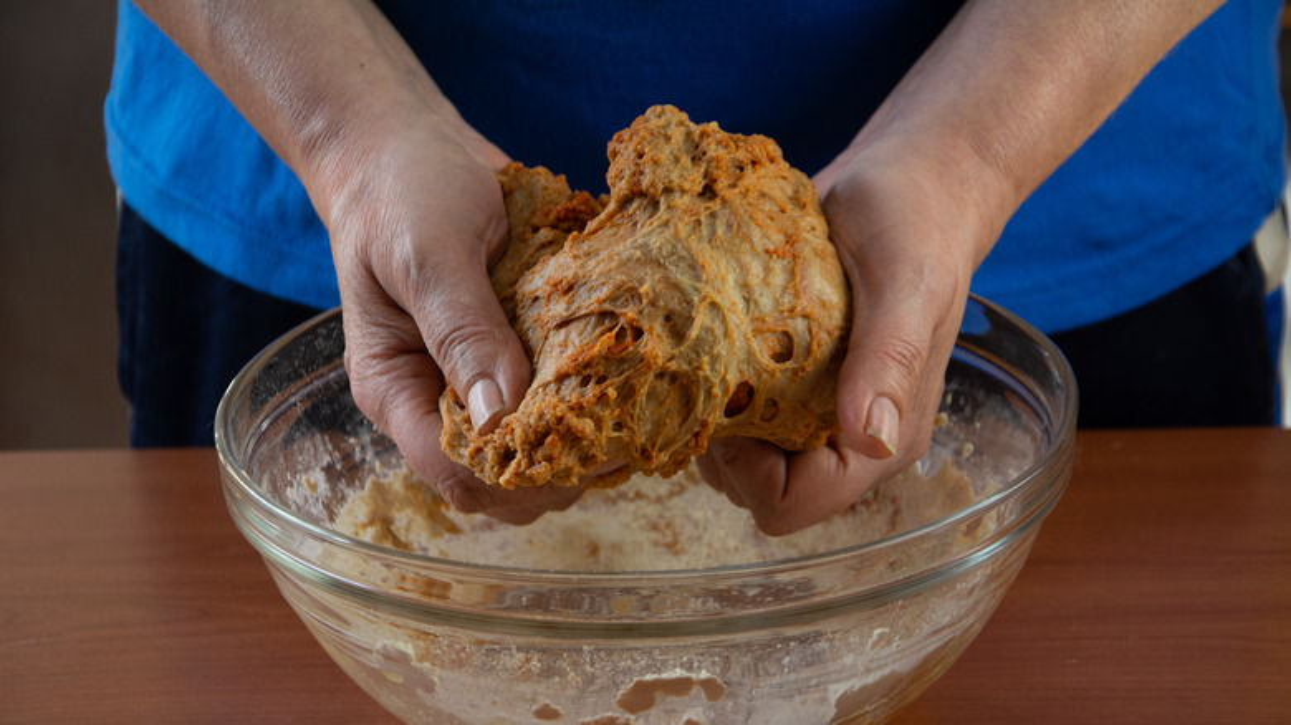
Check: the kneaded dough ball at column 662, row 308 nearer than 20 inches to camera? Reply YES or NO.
NO.
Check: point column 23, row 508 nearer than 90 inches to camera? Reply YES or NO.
YES.
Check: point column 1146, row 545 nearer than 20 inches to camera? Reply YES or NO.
NO.
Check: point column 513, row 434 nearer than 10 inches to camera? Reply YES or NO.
NO.
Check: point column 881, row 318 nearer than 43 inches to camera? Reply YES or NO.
YES.
